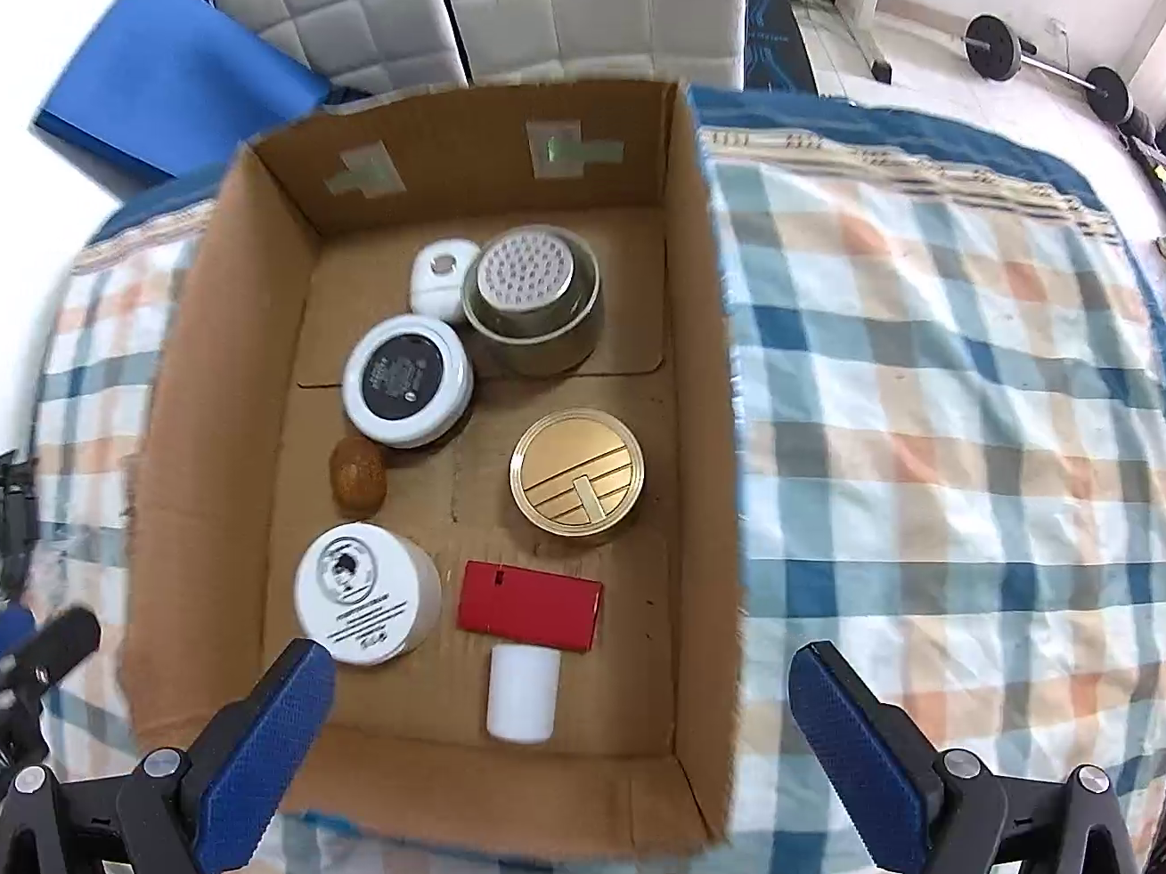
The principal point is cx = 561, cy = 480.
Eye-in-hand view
Q1. Estimate the offset from the camera to the walnut in inches, expressed along x forward, y left, z up.
A1. (10.7, 4.1, 0.2)

Q2. Using a camera-centered coordinate system with x forward, y left, z up, where is the white cylinder, in inches?
A2. (9.4, 0.6, -3.7)

Q3. Tell me the x, y and z of the silver lid as seen from the camera, in inches, with x forward, y left, z up.
A3. (9.7, 0.4, 3.5)

